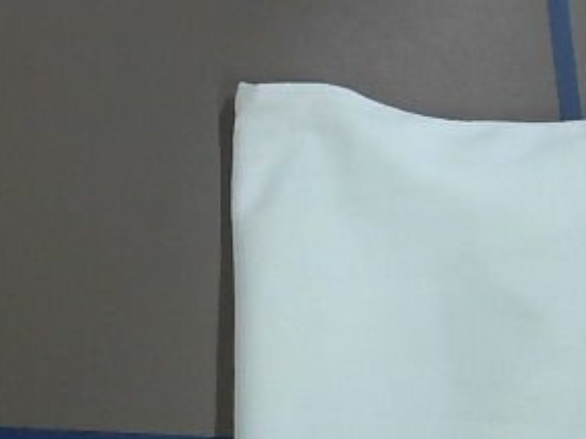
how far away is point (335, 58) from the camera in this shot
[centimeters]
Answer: about 39.6 centimeters
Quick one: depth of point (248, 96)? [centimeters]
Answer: about 37.6 centimeters
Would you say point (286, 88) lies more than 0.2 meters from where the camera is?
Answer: yes
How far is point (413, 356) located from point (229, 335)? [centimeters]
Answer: about 7.0 centimeters
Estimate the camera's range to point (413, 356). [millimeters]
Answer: about 364 millimeters
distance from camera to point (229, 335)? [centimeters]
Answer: about 34.9 centimeters
